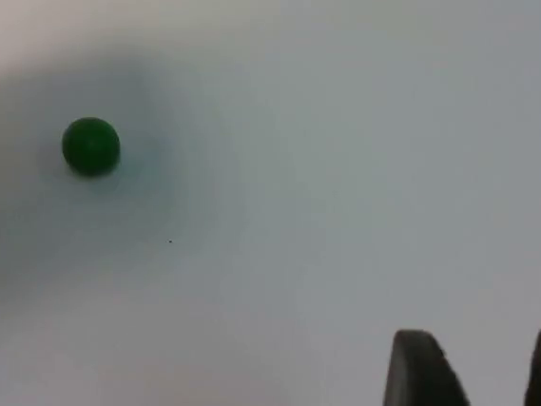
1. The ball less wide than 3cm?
no
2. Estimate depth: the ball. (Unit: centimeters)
Seen from the camera, the ball lies at a depth of 43.5cm.
